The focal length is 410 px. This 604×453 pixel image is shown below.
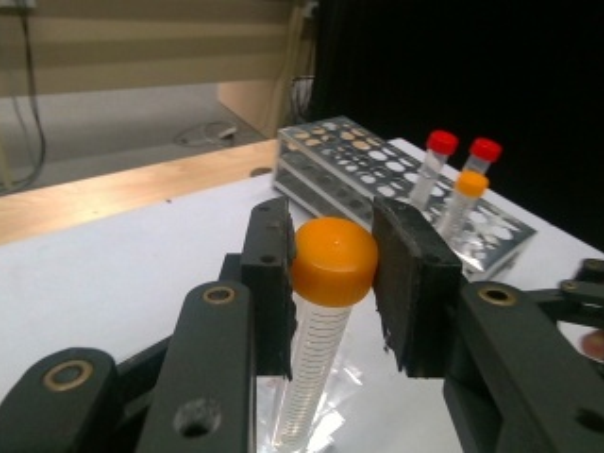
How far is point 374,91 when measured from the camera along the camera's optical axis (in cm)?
140.6

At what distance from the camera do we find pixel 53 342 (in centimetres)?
27.2

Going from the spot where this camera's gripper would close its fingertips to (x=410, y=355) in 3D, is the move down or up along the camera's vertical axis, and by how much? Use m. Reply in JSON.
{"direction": "down", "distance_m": 0.018}

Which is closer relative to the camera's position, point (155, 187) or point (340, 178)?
point (340, 178)

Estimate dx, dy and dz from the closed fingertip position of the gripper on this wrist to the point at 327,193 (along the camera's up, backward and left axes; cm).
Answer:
(4.0, -29.6, -1.9)

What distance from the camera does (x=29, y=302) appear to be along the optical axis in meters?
0.293

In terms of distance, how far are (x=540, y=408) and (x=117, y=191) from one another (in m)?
0.470

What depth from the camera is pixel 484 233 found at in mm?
347

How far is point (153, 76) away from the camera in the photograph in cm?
153.4

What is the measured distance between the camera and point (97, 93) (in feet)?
7.353

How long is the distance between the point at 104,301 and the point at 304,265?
267 millimetres

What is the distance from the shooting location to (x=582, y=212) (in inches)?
37.92

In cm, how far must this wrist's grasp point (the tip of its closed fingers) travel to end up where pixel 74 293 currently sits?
26.9

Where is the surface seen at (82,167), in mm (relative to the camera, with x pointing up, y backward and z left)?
(247, -1663, 912)

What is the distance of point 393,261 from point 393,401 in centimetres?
23.4

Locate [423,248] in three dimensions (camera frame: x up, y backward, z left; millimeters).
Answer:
(-4, -82, -24)

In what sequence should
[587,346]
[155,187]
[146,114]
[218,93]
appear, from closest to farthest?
[587,346] < [155,187] < [146,114] < [218,93]

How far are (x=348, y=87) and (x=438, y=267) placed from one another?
153.8 cm

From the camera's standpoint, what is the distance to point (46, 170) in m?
1.600

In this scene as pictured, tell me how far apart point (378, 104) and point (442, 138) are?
1.140 meters

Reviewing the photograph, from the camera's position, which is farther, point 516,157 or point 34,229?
point 516,157

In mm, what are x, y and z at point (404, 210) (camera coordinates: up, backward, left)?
(4, -102, -25)

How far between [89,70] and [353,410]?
1477mm

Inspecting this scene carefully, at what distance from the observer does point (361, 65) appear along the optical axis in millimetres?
1443

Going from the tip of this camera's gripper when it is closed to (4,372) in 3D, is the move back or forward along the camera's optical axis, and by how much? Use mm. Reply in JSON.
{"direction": "forward", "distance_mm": 136}

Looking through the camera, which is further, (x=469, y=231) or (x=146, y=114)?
(x=146, y=114)

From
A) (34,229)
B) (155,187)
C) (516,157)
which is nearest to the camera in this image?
(34,229)
